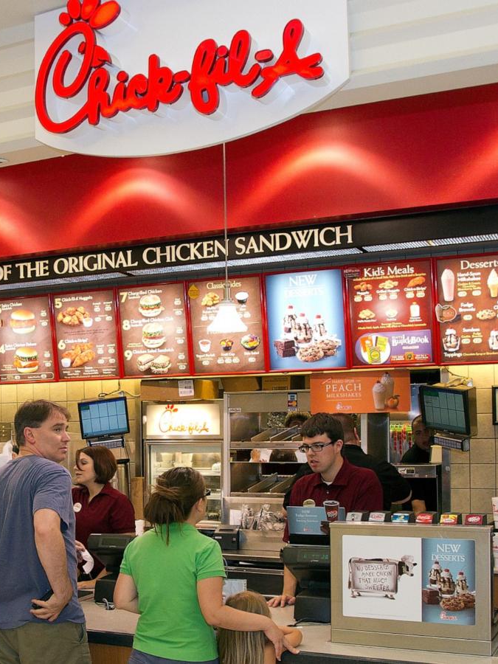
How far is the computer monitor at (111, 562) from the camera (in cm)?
403.5
